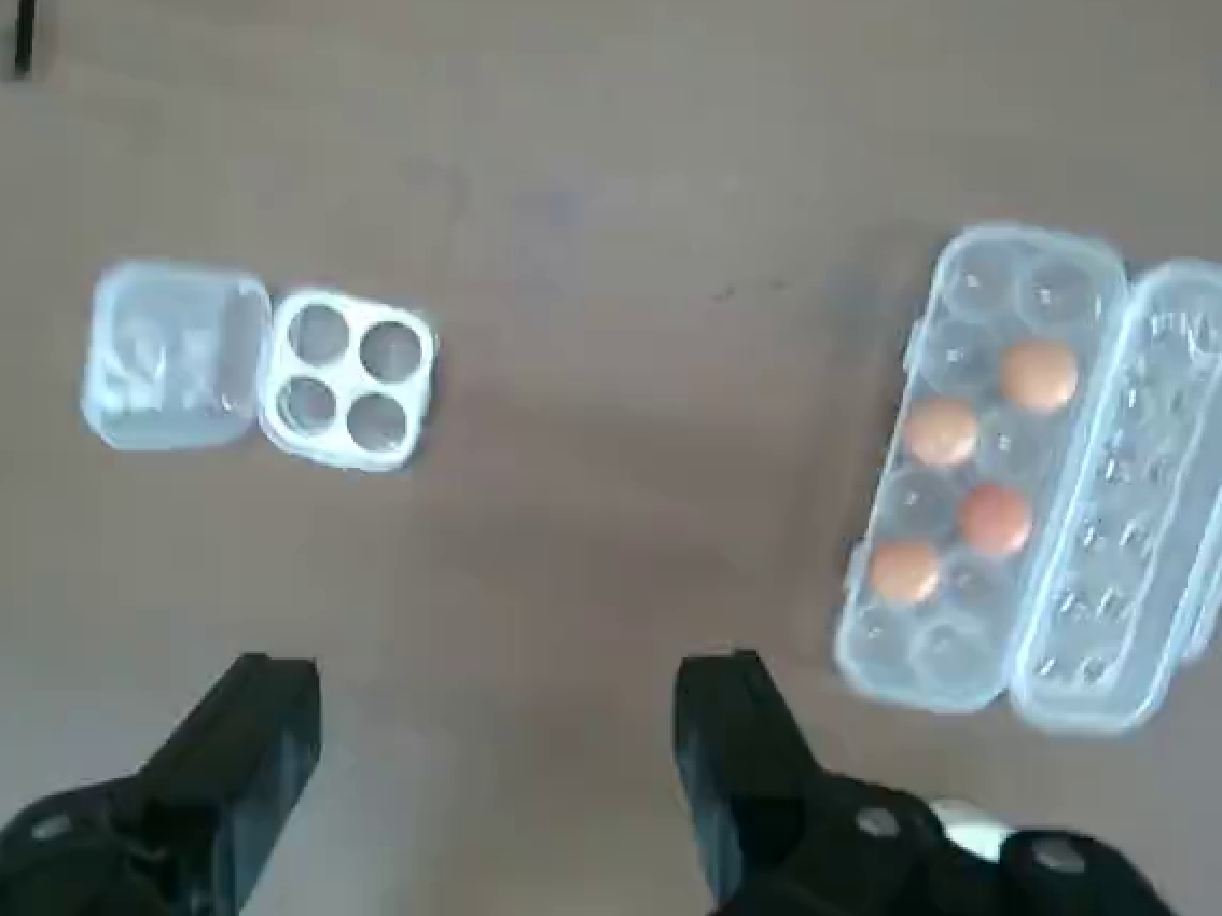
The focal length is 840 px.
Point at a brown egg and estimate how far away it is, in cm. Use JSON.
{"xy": [1039, 371], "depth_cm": 49.0}
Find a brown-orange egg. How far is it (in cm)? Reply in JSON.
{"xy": [940, 429], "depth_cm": 49.5}
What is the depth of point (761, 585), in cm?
56.7
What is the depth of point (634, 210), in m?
0.531
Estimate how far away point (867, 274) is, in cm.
53.1
